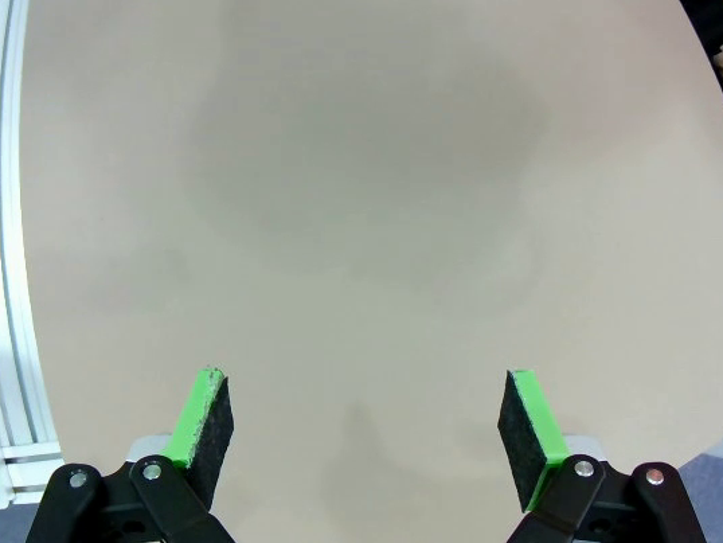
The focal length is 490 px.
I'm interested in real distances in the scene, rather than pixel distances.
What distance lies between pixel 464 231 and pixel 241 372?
161 millimetres

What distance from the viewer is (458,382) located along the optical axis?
29.0cm

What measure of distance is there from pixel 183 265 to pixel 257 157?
0.079 m

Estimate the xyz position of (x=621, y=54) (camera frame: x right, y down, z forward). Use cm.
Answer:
(22.7, -18.6, 35.0)

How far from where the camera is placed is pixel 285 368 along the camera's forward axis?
0.900 feet

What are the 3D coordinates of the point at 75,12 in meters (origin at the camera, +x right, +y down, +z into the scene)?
(-0.210, -0.191, 0.279)

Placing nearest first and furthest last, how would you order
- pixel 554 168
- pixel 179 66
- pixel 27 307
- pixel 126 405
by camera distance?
1. pixel 126 405
2. pixel 179 66
3. pixel 554 168
4. pixel 27 307

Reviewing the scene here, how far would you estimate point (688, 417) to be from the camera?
1.038 feet

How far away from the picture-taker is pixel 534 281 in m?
0.307

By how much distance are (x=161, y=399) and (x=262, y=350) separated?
67mm

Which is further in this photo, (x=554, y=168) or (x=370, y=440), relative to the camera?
(x=554, y=168)

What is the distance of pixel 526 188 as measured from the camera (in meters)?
0.314

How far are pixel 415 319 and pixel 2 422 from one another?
0.401 meters

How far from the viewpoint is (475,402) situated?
0.290 metres

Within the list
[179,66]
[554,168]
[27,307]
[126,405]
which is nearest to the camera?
[126,405]

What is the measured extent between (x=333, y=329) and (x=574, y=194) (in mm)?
193

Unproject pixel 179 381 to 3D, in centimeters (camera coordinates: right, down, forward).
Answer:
(-10.5, 6.4, 26.3)

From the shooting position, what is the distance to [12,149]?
0.394 m

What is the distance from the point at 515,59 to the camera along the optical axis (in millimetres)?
328

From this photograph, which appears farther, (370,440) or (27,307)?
(27,307)

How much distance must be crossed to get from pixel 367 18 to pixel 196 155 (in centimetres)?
15.4

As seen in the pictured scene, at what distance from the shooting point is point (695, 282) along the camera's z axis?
33.2 cm
